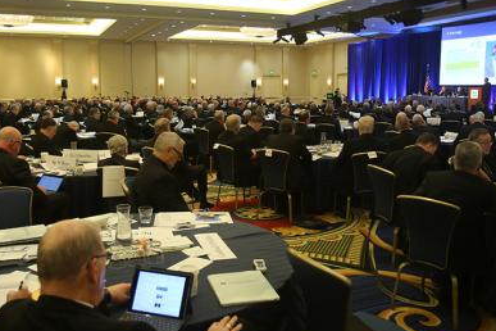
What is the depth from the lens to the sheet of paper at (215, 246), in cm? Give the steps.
Edges: (194, 235), (236, 257)
Actual size parallel to the image plane ~ 26.3 cm
Size in the image = sqrt((236 - 194)**2 + (257 - 235)**2) = 47 px
Focal length ~ 510 px
Distance from the camera = focal length * actual size / size in the image = 510 * 26.3 / 47 = 285.4 cm
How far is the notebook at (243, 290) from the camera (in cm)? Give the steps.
Edges: (207, 276), (279, 297)
Actual size parallel to the image plane ~ 33.1 cm
Size in the image = sqrt((279 - 207)**2 + (297 - 276)**2) = 75 px
Distance from the camera = focal length * actual size / size in the image = 510 * 33.1 / 75 = 225.1 cm
